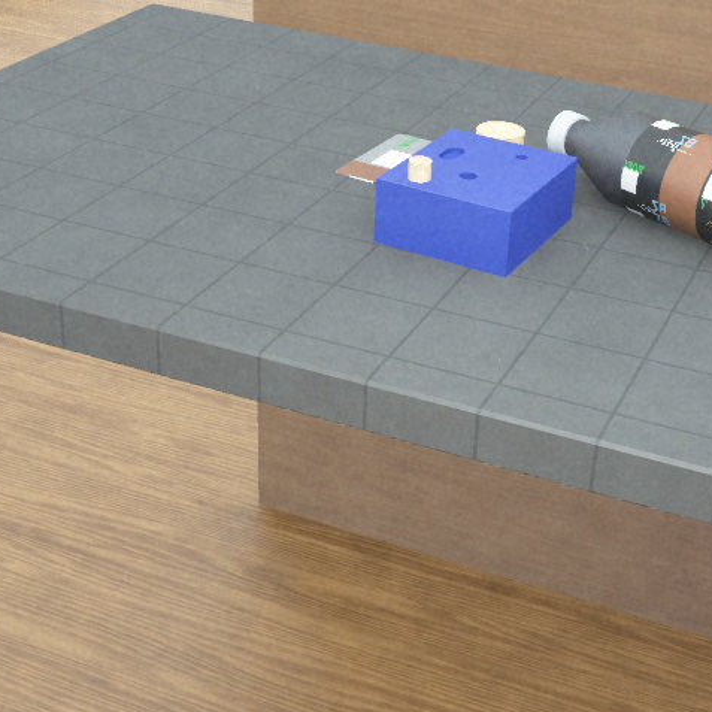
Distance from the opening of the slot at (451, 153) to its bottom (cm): 0.3 centimetres
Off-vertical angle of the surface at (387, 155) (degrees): 90 degrees
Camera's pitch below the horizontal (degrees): 30 degrees
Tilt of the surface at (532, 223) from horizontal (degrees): 90 degrees
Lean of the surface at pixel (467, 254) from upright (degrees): 0 degrees
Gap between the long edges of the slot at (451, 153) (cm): 1.1 centimetres
